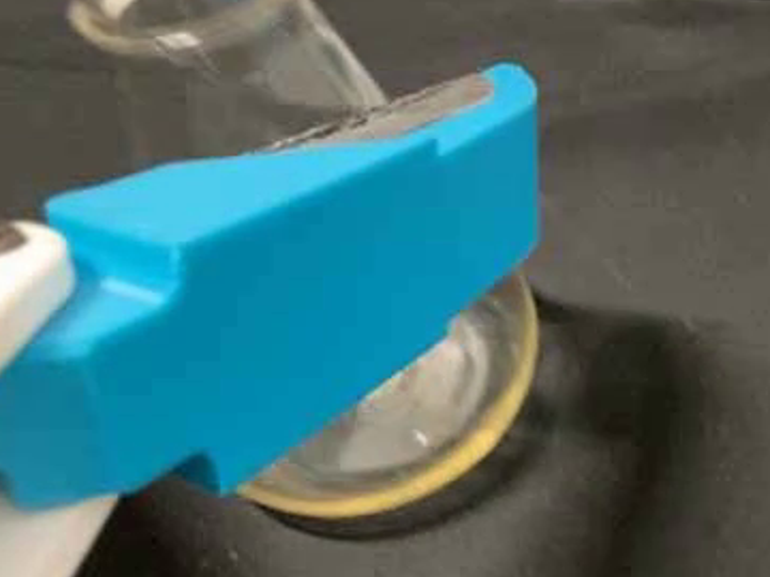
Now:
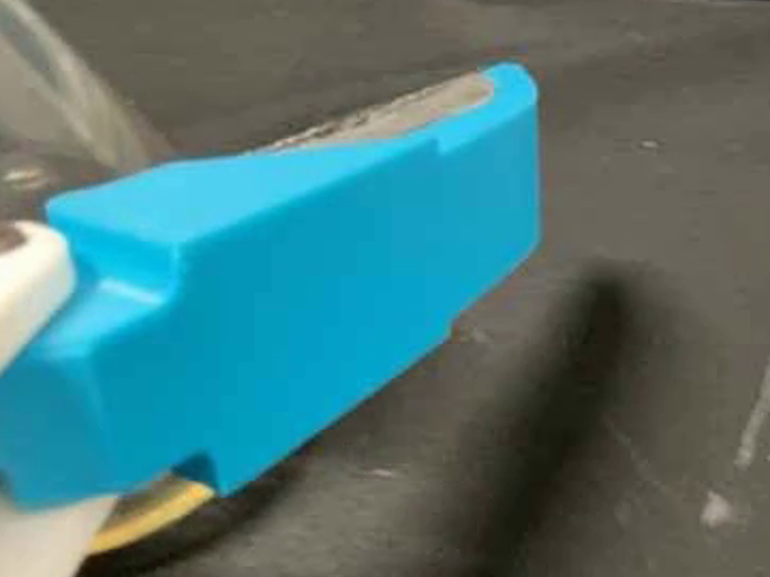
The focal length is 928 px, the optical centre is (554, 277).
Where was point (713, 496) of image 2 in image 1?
out of view
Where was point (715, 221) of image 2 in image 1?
out of view
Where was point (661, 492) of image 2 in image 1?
out of view
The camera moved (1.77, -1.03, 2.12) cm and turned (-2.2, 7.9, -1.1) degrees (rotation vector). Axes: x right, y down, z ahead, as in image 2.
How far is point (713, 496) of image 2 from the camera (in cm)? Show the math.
Same point in image 1: out of view, so can't triangulate
Depth by eye ≈ 17.9 cm
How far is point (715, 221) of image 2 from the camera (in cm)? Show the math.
Same point in image 1: out of view, so can't triangulate
Depth by eye ≈ 22.9 cm
